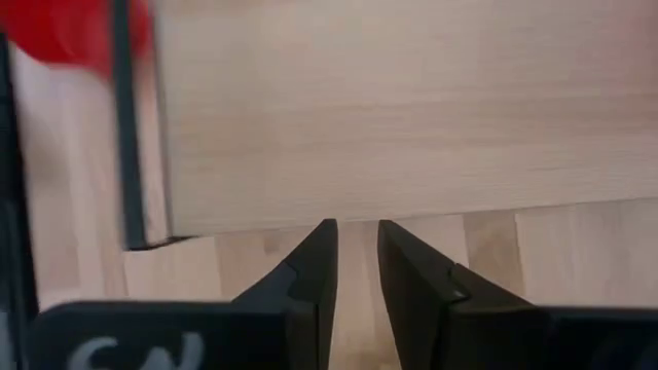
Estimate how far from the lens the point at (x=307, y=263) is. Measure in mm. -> 72
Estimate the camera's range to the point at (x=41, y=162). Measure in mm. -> 353
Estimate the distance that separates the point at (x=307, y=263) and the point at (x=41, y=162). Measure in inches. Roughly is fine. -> 16
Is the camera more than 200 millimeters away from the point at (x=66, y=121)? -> yes
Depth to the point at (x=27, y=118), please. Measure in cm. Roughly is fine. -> 36
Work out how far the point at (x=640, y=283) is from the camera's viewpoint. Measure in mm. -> 320
